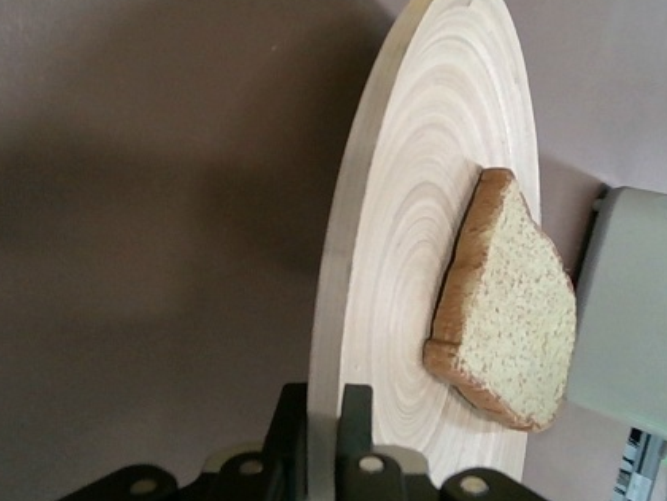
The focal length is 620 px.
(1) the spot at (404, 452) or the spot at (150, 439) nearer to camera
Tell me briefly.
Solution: The spot at (404, 452), it seems.
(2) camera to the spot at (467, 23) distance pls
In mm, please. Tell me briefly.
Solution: It's 233 mm away.
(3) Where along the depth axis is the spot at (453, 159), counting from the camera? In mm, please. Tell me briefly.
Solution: It's 259 mm away.
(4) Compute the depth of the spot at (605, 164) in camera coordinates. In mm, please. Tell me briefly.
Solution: 659 mm or so.
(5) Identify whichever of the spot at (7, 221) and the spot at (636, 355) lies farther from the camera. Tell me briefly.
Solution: The spot at (636, 355), by depth.
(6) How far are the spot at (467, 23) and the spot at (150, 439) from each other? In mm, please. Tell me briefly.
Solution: 208 mm or so.
